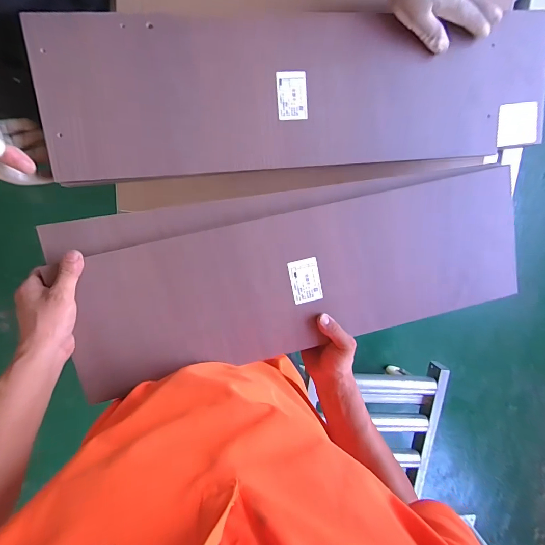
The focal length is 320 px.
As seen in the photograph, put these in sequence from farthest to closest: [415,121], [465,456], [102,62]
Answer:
[465,456], [415,121], [102,62]

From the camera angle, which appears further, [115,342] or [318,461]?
[115,342]

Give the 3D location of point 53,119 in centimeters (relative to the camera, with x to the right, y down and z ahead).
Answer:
(-27.4, -19.1, 40.7)

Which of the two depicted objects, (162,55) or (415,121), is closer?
(162,55)

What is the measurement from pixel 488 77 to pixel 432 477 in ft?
8.024

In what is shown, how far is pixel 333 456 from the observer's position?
0.294 m

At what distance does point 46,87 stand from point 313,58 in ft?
1.116

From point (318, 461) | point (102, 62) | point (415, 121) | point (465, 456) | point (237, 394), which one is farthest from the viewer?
point (465, 456)

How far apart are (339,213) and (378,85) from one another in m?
0.190

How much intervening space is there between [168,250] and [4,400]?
0.769ft

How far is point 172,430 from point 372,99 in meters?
0.478

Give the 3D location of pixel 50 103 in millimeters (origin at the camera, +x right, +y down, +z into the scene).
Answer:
(-276, -210, 404)

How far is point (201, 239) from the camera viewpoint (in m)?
0.420

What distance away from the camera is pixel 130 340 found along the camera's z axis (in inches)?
17.11

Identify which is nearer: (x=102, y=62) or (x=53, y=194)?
(x=102, y=62)

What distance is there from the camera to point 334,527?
8.95 inches

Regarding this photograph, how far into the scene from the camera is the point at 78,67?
1.319ft

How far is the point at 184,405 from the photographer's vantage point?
13.03 inches

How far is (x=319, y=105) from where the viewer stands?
0.450m

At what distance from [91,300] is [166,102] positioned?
0.907ft

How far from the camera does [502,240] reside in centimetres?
47.3

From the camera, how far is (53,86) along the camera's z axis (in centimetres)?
40.1

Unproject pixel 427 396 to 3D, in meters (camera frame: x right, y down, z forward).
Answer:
(0.714, 0.568, 1.495)
